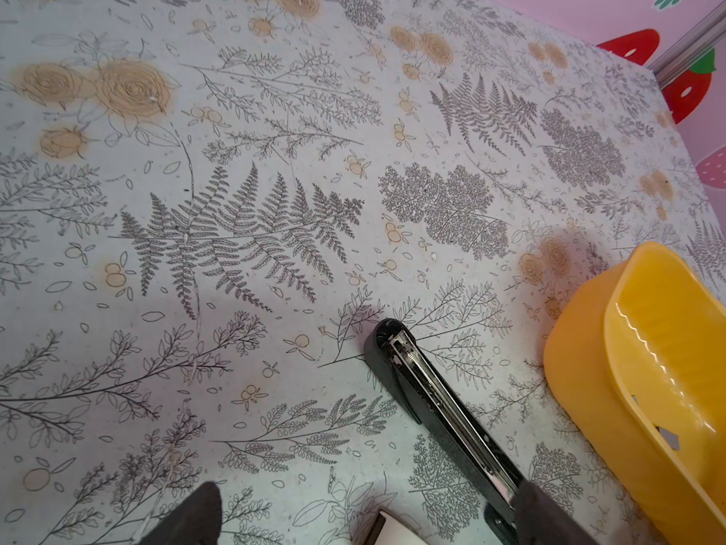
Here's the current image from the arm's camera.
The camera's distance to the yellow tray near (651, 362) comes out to 330 mm.
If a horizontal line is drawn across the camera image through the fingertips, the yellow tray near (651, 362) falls above it.
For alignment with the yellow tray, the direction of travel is right.
